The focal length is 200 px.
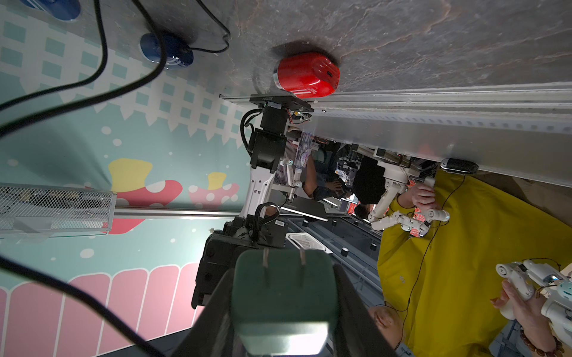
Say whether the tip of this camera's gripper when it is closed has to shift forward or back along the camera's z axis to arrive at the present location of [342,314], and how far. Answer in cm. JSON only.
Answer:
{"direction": "back", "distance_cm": 2.3}

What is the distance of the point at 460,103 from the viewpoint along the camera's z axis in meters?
0.222

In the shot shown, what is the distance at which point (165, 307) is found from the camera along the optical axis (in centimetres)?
80.7

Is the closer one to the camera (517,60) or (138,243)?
(517,60)

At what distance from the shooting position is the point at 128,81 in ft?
1.858

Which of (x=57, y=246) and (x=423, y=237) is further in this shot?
(x=423, y=237)

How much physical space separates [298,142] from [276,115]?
0.540m

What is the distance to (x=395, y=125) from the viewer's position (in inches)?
15.11

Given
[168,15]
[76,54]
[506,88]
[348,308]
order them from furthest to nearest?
[76,54]
[168,15]
[506,88]
[348,308]

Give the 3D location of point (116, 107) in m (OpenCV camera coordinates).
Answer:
(-0.466, -0.173, 0.566)

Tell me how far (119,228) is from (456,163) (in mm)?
997

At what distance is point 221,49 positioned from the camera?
0.277 metres

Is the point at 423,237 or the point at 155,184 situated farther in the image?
the point at 423,237

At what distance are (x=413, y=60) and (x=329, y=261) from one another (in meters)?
0.180

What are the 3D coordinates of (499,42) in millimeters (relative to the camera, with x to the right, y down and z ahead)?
(141, -78, 128)

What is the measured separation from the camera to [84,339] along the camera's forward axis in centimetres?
66.9

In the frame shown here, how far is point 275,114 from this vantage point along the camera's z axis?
0.479 metres

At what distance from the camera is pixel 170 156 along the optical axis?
2.221 feet

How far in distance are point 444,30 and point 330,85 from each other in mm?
97

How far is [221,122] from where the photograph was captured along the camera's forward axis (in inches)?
29.41

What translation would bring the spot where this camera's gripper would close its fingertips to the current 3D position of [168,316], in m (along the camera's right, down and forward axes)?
(-0.467, 0.506, 0.731)

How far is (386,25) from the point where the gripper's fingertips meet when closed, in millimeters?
173

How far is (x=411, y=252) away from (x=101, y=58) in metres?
1.236

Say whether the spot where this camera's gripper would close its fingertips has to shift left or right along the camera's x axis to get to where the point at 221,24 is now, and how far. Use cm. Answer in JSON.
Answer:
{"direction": "left", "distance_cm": 6.3}

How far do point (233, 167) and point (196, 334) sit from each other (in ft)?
2.575

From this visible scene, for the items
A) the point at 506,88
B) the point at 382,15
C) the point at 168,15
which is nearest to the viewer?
the point at 382,15

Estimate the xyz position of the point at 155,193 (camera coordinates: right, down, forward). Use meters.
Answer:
(-0.428, 0.066, 0.678)
